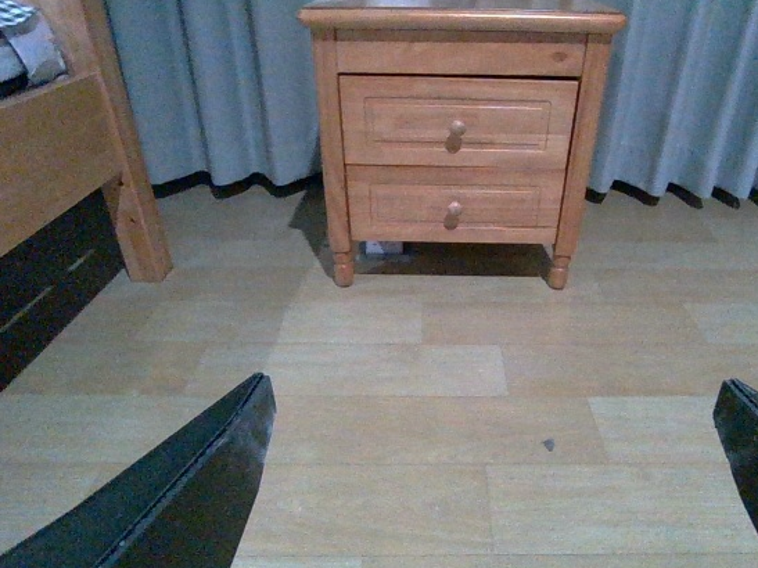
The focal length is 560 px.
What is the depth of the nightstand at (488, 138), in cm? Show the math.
True size ≈ 43.7 cm
Endpoints: (320, 136), (593, 140)
Size in pixels = √((593 - 320)² + (140 - 136)²) = 273 px
Depth = focal length × true size / size in pixels = 560 × 43.7 / 273 = 89.6 cm
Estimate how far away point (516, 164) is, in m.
0.906
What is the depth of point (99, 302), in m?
1.000
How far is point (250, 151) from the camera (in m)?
1.268
